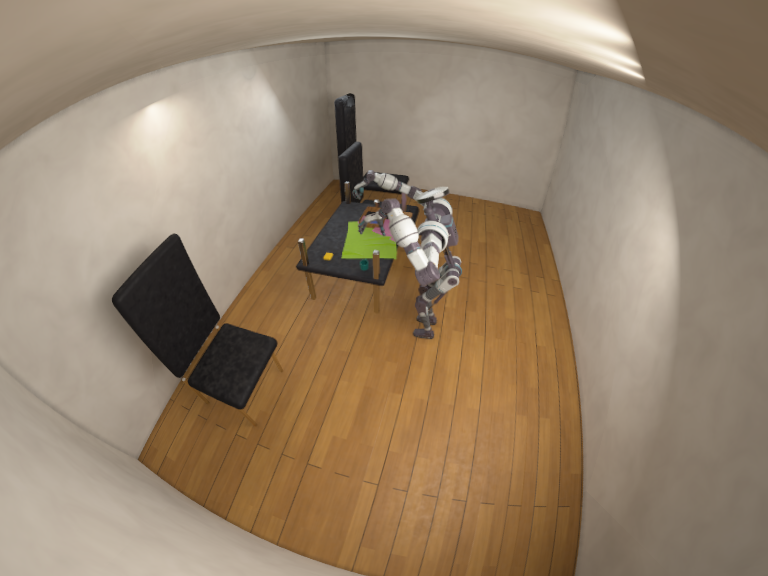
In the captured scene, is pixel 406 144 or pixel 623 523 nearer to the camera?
pixel 623 523

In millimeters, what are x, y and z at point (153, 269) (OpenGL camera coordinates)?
(-1512, 121, -1566)

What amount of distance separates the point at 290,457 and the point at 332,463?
1.182 feet

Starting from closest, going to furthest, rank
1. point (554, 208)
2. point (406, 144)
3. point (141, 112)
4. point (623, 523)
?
1. point (623, 523)
2. point (141, 112)
3. point (554, 208)
4. point (406, 144)

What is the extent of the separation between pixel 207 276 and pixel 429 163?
157.63 inches

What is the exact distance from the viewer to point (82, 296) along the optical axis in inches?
54.62

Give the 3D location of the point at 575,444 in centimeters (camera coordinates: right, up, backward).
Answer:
(177.9, -145.4, -213.1)

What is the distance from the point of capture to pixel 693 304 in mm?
1175

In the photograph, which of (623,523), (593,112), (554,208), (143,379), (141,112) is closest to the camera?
(623,523)

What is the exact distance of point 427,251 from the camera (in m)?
1.856

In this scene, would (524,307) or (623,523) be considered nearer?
(623,523)

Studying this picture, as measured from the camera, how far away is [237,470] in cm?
200.9

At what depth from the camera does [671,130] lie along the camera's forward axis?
133.0 centimetres

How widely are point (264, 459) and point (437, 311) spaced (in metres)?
2.315

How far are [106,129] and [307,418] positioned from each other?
2859 millimetres

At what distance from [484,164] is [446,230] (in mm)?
3392

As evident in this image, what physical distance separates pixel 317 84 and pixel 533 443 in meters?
5.564

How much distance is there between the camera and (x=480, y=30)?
3.998ft

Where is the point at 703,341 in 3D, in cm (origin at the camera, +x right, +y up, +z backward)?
(189.5, -31.7, -103.1)

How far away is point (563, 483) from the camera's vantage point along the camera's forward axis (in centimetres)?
189.1

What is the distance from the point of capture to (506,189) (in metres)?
4.879

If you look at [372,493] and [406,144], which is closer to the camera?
[372,493]

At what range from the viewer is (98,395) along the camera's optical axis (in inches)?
60.22
